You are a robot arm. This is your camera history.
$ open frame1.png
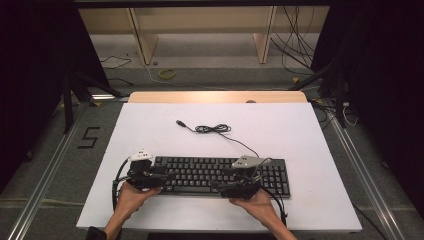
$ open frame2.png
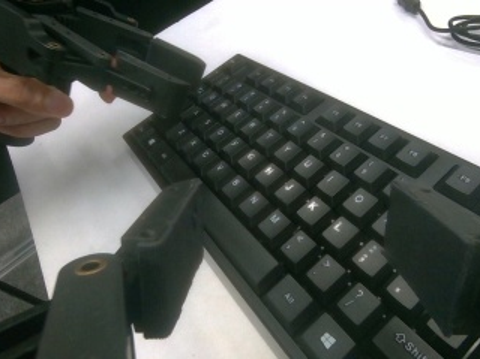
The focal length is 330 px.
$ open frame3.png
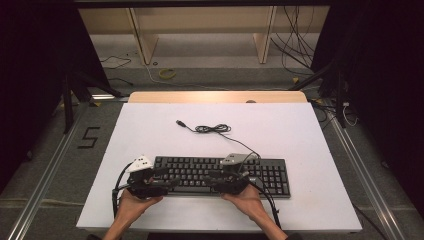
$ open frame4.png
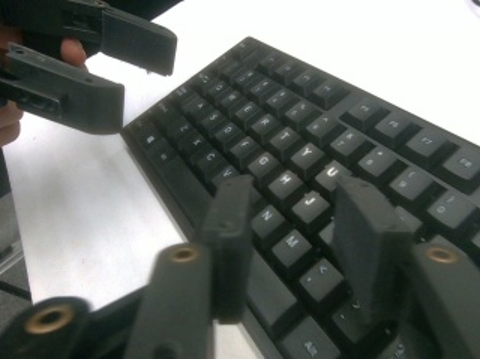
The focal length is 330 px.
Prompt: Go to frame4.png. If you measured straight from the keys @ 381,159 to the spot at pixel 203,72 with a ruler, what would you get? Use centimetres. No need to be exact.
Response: approx. 16cm

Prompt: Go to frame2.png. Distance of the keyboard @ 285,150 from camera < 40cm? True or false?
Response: true

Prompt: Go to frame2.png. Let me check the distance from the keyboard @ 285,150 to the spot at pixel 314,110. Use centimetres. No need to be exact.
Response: approx. 4cm

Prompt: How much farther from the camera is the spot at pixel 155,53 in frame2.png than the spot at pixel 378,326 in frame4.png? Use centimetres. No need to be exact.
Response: 13cm

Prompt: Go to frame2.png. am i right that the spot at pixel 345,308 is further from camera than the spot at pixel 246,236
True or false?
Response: false

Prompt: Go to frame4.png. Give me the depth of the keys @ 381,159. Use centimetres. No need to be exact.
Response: approx. 15cm

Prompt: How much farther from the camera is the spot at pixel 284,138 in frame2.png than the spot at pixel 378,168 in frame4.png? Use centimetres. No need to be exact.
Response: 6cm

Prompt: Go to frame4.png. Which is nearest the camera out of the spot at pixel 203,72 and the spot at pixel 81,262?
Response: the spot at pixel 81,262

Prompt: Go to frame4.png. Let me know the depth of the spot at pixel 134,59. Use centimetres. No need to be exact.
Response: approx. 19cm

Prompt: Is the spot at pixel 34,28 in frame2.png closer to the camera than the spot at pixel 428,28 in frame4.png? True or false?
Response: true

